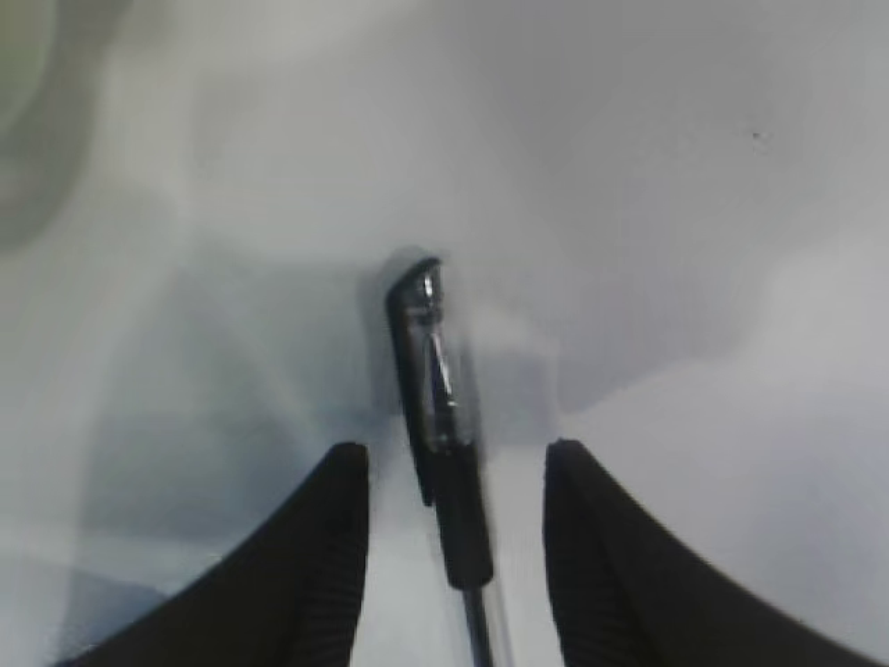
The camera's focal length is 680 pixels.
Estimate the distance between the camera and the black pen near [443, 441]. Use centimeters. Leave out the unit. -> 13.4
